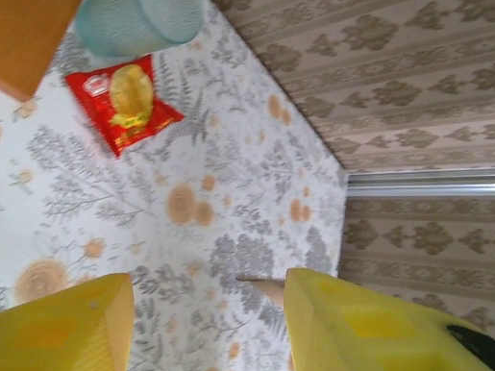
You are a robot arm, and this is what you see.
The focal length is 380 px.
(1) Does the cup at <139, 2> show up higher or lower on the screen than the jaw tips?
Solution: The cup at <139, 2> is higher in the image.
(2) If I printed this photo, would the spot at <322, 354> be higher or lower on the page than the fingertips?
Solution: In the photo, the spot at <322, 354> appears lower than the fingertips.
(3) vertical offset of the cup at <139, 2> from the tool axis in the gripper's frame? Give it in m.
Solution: Move the gripper 0.052 metres up.
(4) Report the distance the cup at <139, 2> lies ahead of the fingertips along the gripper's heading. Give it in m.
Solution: Still 0.221 metres.
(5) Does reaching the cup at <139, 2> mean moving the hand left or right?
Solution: From what I can see, left.
